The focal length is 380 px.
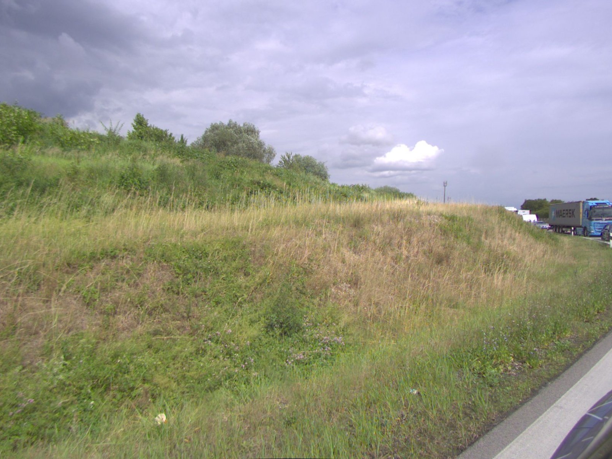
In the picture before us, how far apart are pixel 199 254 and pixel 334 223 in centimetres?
511

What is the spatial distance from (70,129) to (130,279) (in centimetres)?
1515

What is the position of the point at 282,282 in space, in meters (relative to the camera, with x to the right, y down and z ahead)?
(-0.42, 0.90, 6.70)

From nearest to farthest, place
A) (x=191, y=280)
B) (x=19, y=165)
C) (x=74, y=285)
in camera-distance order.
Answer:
(x=74, y=285), (x=191, y=280), (x=19, y=165)

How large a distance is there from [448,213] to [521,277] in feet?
21.0

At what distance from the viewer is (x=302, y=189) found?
19010mm

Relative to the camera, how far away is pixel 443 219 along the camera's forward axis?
14.9 m

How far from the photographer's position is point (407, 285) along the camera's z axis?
8.92m

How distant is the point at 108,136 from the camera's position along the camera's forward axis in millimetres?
19795

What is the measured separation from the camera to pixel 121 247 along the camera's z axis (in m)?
6.05

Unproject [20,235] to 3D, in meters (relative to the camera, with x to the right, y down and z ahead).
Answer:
(-4.56, 0.09, 5.91)

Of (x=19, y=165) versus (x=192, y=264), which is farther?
(x=19, y=165)

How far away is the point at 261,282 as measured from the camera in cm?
655

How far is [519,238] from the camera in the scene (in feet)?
62.9

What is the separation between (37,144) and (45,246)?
12132 millimetres

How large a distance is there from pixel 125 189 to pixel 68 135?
7241 mm

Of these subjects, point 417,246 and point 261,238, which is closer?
point 261,238

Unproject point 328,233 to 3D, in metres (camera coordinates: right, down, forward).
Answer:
(0.57, 0.11, 9.74)

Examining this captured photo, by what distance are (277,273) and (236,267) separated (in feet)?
2.63

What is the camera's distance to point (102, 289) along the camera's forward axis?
512cm

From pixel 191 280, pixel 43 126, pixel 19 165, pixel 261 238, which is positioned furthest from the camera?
pixel 43 126

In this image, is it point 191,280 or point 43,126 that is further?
point 43,126

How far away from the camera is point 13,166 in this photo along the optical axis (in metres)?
10.0
